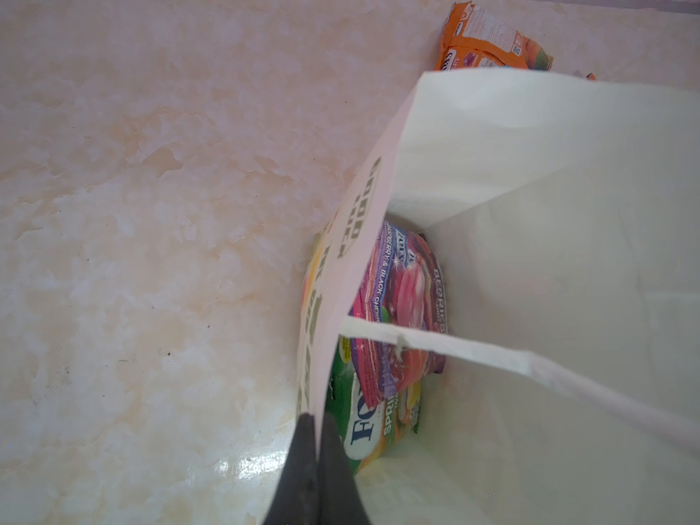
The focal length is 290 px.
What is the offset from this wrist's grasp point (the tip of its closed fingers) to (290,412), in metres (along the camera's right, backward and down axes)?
(-0.054, -0.217, 0.100)

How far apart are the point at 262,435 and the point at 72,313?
0.22 metres

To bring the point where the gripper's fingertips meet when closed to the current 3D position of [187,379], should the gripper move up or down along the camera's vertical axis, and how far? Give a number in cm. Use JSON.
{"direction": "down", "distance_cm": 6.2}

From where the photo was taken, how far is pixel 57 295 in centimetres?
25.8

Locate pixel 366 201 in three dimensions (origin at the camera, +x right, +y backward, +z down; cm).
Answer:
(0.4, -9.1, -1.7)

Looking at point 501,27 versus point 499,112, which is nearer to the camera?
point 499,112

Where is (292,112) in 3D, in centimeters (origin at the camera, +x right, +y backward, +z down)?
(-7.0, -33.7, -16.4)

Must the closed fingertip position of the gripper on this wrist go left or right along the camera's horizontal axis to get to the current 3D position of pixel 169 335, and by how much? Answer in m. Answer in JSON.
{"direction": "left", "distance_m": 0.175}

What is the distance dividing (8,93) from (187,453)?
15.27 inches

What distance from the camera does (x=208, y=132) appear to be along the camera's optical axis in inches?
12.16

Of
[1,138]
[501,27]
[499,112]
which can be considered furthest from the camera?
[501,27]

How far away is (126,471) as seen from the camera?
0.26 metres

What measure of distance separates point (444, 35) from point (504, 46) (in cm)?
7.4

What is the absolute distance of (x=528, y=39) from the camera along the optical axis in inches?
15.71

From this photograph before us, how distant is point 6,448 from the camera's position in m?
0.24

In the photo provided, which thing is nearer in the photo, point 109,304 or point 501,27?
point 109,304

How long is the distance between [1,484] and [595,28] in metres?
0.88

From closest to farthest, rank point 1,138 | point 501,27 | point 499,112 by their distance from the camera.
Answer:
1. point 499,112
2. point 1,138
3. point 501,27

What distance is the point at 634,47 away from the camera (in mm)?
484

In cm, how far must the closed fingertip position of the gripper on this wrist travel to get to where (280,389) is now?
23.8

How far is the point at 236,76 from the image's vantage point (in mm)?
322

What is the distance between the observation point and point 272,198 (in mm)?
322

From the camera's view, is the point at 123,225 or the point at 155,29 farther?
the point at 155,29

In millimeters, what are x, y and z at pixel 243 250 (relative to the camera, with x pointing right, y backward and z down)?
(-118, -310, -12)

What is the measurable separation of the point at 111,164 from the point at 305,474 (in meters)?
0.35

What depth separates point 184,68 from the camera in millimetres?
308

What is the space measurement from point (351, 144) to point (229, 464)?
0.36 m
